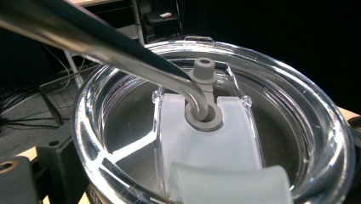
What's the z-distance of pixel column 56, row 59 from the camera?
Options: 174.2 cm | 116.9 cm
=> 174.2 cm
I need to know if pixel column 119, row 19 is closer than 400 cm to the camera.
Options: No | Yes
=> Yes
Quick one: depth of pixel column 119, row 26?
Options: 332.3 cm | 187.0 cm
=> 187.0 cm
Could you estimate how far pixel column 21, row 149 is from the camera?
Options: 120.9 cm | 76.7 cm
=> 120.9 cm
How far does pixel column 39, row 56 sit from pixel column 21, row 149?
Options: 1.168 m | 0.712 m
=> 0.712 m
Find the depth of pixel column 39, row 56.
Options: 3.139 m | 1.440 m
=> 1.440 m
